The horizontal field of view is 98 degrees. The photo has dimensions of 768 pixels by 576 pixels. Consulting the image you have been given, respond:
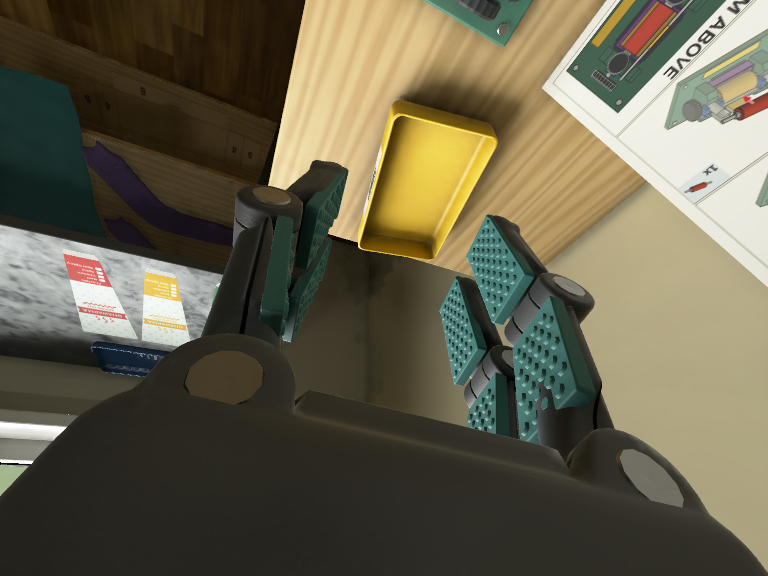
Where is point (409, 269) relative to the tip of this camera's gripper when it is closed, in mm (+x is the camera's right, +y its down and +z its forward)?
(81, -54, 1009)

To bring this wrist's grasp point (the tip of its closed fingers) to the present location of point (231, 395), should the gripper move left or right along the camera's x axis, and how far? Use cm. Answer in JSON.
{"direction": "left", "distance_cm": 2.2}

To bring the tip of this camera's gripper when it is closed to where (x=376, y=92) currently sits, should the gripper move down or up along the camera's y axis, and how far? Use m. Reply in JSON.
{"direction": "up", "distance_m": 0.197}

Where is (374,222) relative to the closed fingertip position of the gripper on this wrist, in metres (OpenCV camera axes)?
(-0.019, -0.087, 0.359)

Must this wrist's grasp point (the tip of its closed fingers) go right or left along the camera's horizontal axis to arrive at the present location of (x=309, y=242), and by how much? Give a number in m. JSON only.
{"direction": "left", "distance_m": 0.026}

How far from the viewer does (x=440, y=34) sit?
0.314 meters

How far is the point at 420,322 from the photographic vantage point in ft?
3.193

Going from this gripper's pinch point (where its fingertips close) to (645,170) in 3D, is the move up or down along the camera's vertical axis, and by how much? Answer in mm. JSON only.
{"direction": "up", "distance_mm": 95}

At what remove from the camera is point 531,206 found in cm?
47.6

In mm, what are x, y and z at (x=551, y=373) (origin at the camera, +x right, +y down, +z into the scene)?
(35, 18, 69)

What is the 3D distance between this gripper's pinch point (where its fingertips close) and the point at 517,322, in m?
0.049

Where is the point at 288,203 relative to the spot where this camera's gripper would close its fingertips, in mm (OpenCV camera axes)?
(-29, -12, -47)

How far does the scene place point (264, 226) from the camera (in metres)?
0.072

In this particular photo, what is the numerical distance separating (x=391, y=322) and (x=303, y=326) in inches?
13.57

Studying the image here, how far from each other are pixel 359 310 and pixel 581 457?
138.3 centimetres

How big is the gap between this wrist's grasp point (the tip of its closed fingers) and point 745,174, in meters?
0.302

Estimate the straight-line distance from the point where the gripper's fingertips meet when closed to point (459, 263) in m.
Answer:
0.457

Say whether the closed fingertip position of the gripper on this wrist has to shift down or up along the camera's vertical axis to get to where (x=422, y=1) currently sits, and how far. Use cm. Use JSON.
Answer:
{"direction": "up", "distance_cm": 24.4}

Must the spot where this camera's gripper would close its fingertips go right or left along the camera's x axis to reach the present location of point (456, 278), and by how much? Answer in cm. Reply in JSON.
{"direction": "right", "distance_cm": 2.6}
